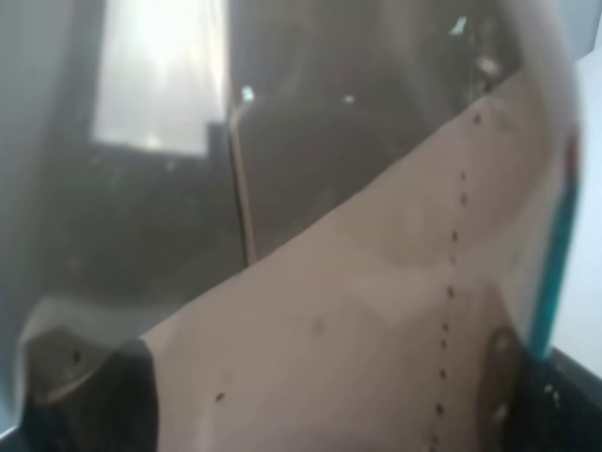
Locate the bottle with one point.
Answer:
(376, 283)

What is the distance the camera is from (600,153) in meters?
0.442
